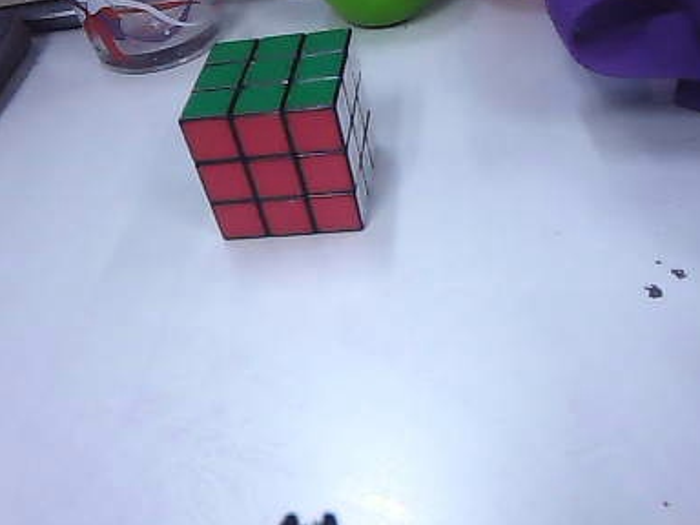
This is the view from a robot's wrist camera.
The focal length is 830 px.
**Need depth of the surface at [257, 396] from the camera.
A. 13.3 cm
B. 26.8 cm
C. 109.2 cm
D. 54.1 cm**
B.

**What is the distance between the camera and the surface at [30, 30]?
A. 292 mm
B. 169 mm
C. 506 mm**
C.

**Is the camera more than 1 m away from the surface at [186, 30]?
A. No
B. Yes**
A.

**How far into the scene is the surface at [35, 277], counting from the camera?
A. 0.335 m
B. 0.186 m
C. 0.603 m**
A.

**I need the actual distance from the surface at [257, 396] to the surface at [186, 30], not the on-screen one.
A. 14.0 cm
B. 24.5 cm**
B.

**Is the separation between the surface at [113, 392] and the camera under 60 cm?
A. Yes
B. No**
A.

